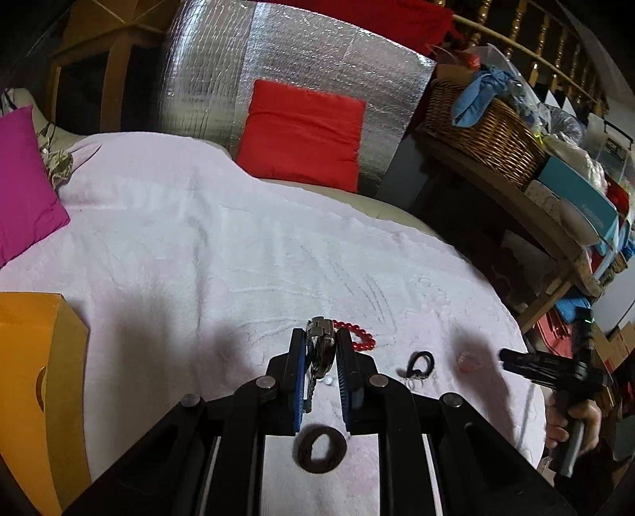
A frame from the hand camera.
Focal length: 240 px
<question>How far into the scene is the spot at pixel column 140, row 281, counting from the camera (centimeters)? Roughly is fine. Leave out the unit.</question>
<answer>25</answer>
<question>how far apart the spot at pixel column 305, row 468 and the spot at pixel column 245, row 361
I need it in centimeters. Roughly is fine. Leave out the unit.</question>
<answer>12</answer>
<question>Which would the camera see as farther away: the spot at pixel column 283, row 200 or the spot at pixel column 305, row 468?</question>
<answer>spot at pixel column 283, row 200</answer>
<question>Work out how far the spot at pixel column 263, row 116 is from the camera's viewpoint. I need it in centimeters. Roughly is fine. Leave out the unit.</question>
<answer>66</answer>
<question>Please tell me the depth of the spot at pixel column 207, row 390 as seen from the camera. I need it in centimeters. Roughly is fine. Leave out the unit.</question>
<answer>19</answer>
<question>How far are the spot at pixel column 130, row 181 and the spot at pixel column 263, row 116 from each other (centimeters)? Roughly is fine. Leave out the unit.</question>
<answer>48</answer>
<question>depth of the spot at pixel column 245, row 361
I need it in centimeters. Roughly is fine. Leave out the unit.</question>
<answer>22</answer>
